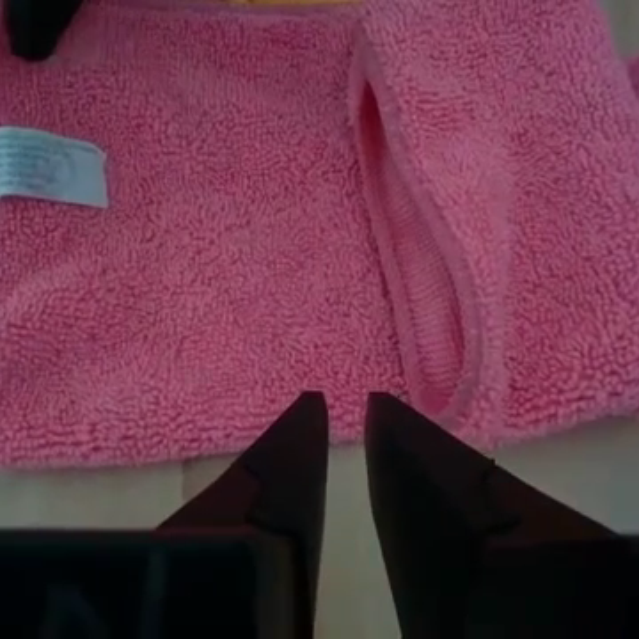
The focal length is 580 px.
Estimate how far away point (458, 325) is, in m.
0.148
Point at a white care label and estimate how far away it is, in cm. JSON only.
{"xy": [43, 165], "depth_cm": 16.8}
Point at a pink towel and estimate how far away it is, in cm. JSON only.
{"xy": [382, 222], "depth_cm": 17.0}
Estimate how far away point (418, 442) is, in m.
0.082
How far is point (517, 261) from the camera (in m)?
0.147
